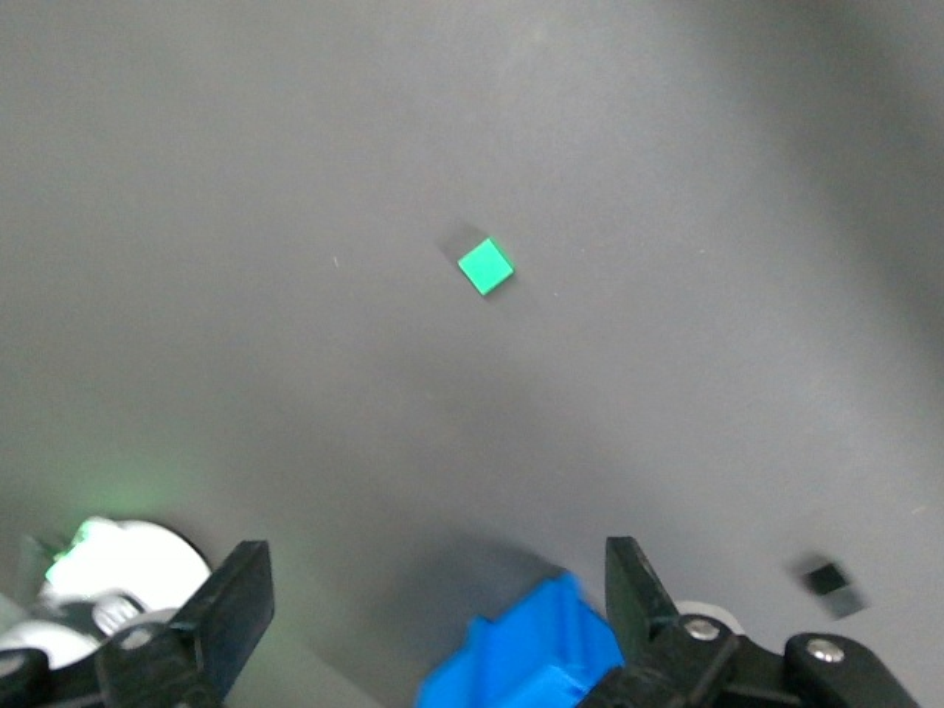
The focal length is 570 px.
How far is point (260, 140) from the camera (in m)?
0.52
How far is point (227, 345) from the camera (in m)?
0.58
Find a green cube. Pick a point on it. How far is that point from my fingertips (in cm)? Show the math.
Where the fingertips would meet: pixel (440, 576), depth ~ 16.4 cm
Green cube: pixel (487, 266), depth ~ 50.6 cm
Forward = object depth - fingertip depth = 50.6 - 16.4 = 34.2 cm
Right of the fingertips ~ 2.0 cm
Down from the fingertips ~ -14.5 cm
Distance = sqrt(forward**2 + right**2 + down**2) = sqrt(34.2**2 + 2.0**2 + (-14.5)**2) = 37.2 cm
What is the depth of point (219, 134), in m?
0.52
